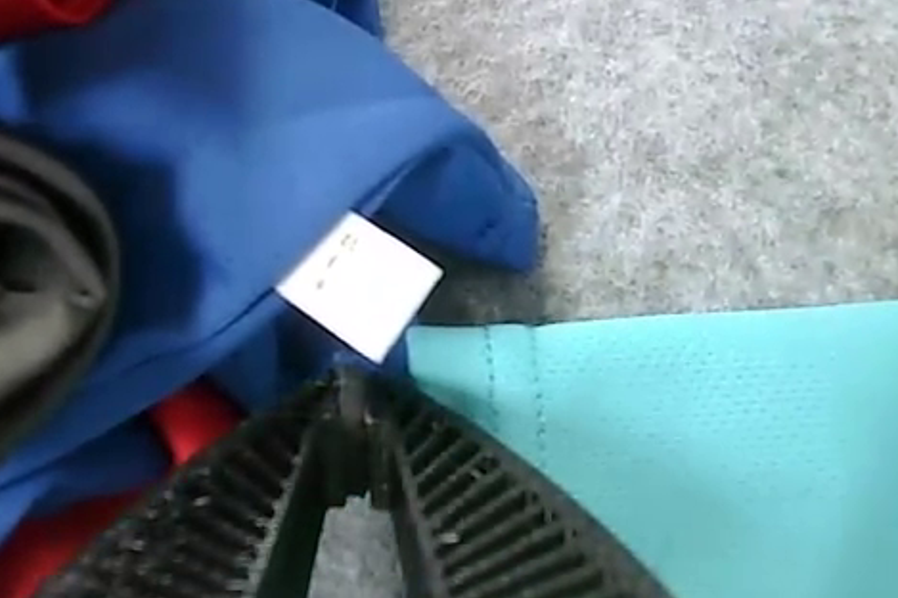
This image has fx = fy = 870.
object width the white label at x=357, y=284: 1.5 cm
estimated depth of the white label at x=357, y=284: 10.8 cm
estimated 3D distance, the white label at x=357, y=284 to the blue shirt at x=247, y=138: 2.4 cm
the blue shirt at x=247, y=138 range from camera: 11.4 cm
